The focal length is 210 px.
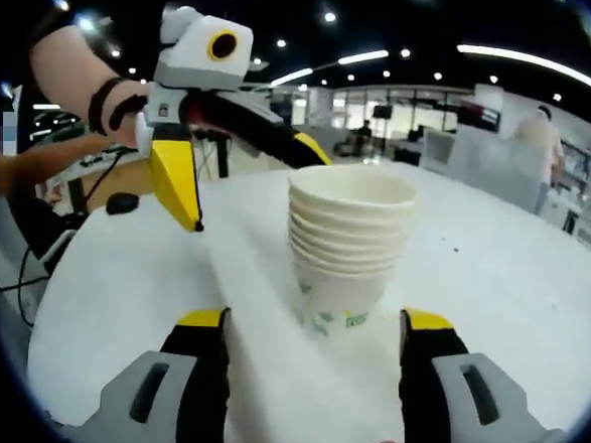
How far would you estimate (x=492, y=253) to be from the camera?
235 millimetres

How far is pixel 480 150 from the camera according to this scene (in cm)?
60.1

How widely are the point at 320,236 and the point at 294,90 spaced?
5968 mm

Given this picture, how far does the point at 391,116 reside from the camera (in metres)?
3.80

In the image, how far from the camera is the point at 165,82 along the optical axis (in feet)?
0.38

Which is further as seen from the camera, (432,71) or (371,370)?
(432,71)

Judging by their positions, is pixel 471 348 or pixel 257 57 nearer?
pixel 471 348

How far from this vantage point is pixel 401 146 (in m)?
4.02

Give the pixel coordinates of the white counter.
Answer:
[503,274]

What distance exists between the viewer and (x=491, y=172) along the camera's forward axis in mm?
569

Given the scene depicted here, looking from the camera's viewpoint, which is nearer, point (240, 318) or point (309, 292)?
point (309, 292)

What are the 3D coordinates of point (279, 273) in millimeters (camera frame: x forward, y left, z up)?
(221, 17, -55)

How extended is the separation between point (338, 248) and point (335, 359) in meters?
0.10

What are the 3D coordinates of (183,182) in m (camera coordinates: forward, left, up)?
(0.105, 0.062, 0.021)

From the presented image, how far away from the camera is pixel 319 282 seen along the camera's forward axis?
0.357 feet

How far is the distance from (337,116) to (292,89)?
1.43 metres

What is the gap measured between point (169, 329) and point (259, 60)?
19.517 feet

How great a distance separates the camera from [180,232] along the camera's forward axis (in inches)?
11.53
